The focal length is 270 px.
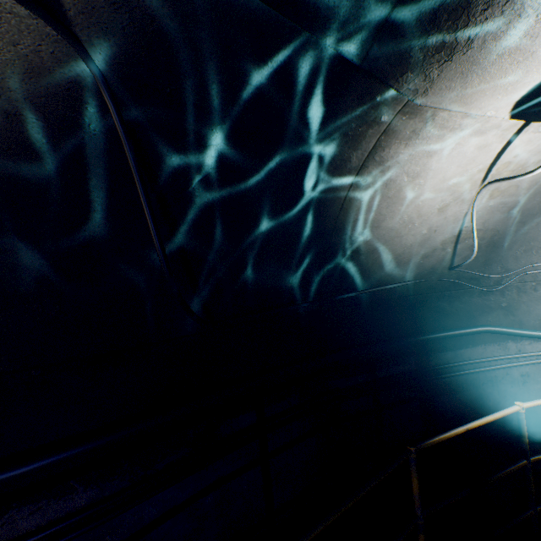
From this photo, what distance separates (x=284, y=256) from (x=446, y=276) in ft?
8.71

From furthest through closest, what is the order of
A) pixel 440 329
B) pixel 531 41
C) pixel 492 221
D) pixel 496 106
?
pixel 440 329, pixel 492 221, pixel 496 106, pixel 531 41

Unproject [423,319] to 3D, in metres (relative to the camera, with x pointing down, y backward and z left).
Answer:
(0.73, -3.97, -2.25)

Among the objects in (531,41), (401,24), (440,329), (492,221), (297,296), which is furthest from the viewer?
(440,329)

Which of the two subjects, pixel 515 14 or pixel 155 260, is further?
pixel 155 260

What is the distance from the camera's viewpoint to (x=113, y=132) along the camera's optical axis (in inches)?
55.9

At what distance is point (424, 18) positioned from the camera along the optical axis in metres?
1.20

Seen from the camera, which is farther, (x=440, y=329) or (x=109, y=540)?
(x=440, y=329)

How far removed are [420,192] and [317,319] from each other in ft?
6.14

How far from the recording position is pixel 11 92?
113cm

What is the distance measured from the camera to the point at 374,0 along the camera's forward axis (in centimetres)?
110

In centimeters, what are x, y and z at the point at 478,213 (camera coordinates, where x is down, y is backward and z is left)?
(-73, -347, -267)

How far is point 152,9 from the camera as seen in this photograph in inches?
42.7

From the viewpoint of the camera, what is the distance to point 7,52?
1.04 m

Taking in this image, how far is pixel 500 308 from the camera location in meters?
4.18

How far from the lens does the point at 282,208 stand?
7.99ft

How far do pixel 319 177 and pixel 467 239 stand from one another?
2660mm

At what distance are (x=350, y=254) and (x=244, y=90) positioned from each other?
2.23 m

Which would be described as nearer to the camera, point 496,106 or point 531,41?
point 531,41

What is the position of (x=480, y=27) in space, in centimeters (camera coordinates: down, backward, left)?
(-115, -128, -99)

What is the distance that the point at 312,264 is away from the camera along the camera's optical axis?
3.10m

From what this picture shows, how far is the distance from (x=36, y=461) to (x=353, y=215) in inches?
128

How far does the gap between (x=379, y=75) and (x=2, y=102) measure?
183cm
